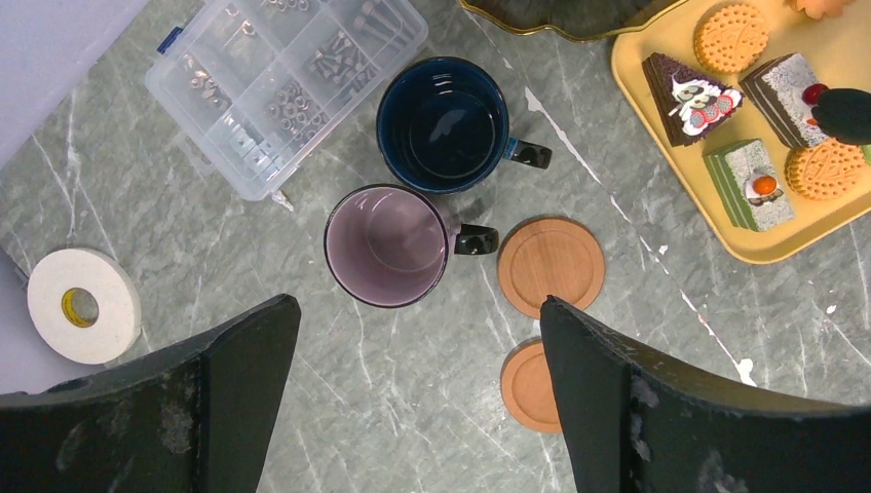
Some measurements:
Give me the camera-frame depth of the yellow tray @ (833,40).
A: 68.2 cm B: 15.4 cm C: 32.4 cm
C
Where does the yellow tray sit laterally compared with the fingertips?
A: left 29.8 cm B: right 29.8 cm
B
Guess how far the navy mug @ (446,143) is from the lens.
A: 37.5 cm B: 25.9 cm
A
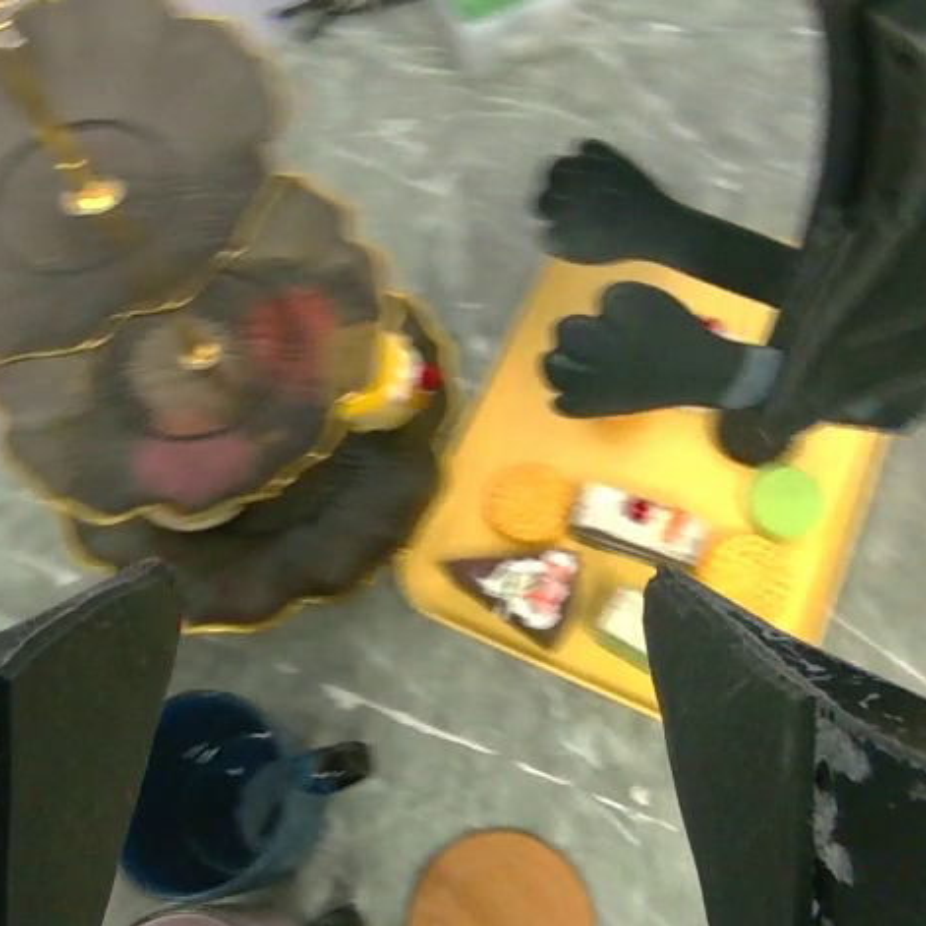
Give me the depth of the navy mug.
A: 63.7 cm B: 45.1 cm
B
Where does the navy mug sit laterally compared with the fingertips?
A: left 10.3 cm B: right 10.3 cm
A
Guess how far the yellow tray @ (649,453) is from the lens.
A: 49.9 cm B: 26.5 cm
A
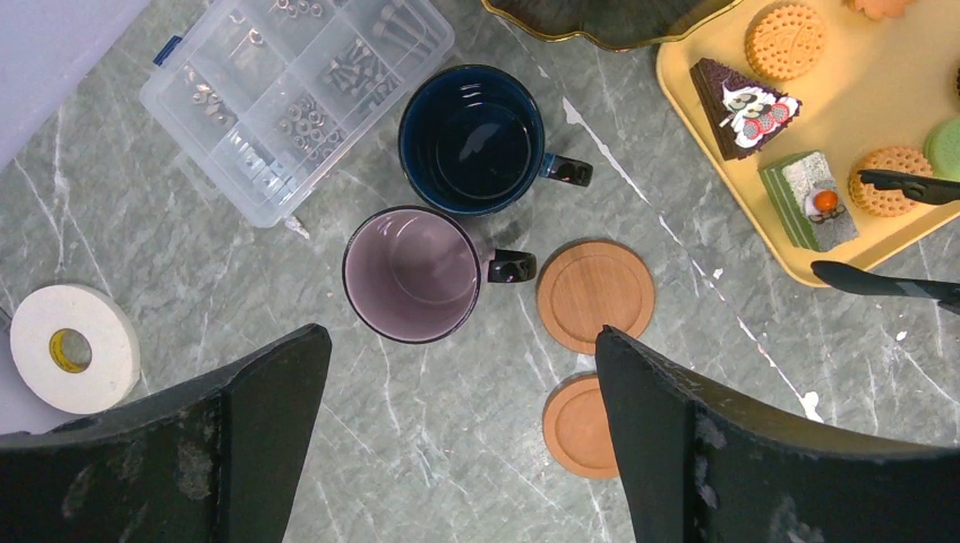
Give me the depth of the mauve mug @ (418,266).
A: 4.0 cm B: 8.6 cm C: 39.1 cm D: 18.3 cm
C
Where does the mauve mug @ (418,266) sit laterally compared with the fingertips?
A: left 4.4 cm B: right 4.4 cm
A
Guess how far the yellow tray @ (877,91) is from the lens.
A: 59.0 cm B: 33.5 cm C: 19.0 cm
B
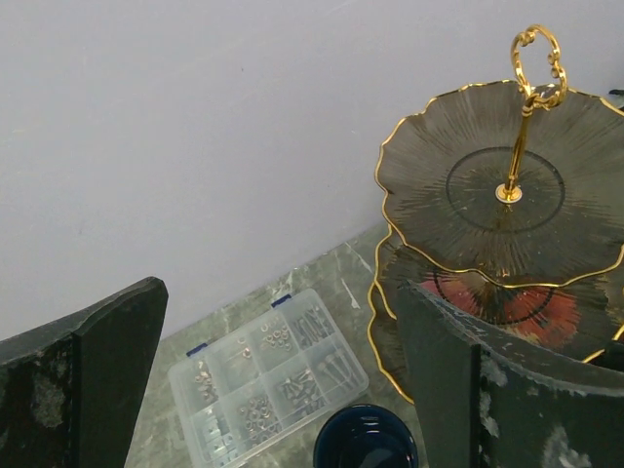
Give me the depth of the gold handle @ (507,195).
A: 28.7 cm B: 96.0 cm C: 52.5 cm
A
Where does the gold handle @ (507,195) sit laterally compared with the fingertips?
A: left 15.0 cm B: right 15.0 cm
B
